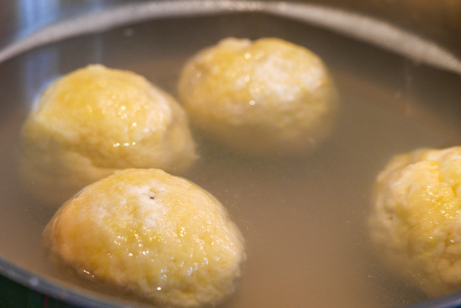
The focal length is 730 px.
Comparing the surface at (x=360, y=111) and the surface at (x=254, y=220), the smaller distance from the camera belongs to the surface at (x=254, y=220).
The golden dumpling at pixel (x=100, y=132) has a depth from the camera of 10.8 in.
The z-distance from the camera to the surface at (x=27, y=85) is 13.3 in.
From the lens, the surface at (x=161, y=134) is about 11.1 in away.
